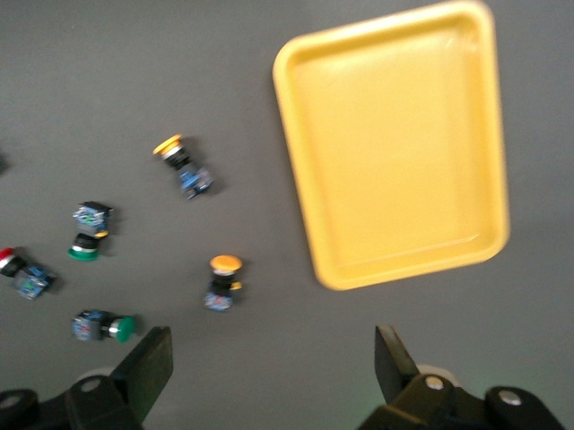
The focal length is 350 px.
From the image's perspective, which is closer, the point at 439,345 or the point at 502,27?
the point at 502,27

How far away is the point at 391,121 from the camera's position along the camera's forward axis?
0.459 m

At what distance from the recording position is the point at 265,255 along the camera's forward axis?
0.510 metres

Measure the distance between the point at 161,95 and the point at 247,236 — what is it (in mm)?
222

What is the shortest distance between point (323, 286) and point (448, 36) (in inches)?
14.79

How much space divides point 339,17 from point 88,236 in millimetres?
442

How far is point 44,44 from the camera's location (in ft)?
1.446

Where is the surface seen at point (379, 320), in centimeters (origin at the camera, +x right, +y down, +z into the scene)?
(14.0, 16.1, 53.6)

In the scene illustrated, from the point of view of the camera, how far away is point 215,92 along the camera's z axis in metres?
0.454

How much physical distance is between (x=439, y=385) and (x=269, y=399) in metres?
0.543

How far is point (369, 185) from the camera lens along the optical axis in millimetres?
481

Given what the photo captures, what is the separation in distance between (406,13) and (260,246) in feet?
1.155

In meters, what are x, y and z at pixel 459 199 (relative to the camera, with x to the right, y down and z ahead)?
(0.239, -0.024, 0.486)

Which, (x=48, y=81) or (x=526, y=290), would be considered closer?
(x=48, y=81)

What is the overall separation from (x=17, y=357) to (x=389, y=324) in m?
0.599

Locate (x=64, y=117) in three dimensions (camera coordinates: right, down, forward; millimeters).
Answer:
(-304, -133, 463)

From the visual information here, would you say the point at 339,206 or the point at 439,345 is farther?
the point at 439,345

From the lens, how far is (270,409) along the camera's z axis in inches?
22.80

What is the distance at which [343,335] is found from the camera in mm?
543

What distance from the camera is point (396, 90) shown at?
449mm

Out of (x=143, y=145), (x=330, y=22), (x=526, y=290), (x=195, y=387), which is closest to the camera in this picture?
(x=330, y=22)

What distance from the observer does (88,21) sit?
0.434 m

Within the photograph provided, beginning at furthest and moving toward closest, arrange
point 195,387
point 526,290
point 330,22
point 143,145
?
point 195,387
point 526,290
point 143,145
point 330,22
